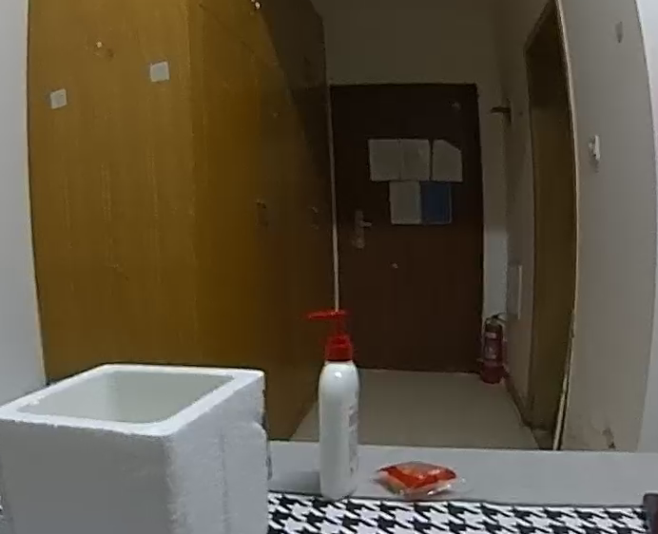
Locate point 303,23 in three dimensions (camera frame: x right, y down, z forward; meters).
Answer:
(-0.108, -1.531, 3.412)

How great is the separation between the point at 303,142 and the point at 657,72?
2.185 m

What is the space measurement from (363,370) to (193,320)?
2686 millimetres

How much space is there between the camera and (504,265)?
4.020 meters

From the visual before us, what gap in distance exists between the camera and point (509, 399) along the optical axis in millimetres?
3478

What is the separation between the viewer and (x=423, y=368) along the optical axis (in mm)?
4159

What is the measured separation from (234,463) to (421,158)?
3827 mm

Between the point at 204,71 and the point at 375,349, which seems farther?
the point at 375,349

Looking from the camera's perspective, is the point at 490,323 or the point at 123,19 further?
the point at 490,323

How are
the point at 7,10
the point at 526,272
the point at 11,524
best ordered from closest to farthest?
1. the point at 11,524
2. the point at 7,10
3. the point at 526,272

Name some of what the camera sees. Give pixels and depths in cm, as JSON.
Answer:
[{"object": "pump bottle", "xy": [337, 431], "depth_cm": 58.1}]

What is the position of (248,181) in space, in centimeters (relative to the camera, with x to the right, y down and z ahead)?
(-29.6, -33.2, 219.9)

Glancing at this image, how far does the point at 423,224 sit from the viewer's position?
13.447ft

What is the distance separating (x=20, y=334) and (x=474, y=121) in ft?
10.885

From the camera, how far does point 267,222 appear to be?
2.464 metres

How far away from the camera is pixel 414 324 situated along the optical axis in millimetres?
4152

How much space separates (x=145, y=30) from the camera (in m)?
1.646

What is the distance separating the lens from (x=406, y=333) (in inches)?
163.92
